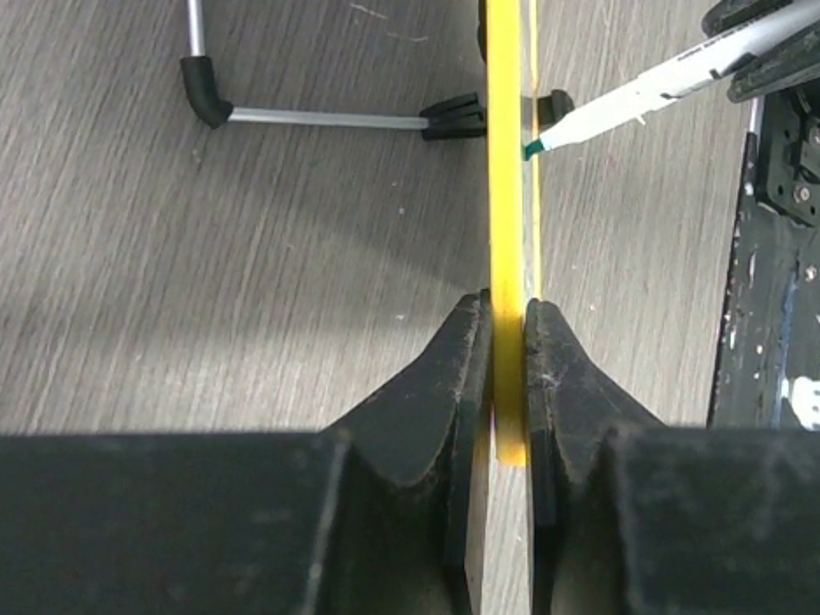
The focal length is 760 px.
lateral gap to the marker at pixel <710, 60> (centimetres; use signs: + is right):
5.0
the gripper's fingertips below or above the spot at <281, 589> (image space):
above
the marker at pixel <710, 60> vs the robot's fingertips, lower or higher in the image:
higher
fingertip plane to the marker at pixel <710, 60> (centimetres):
6.6
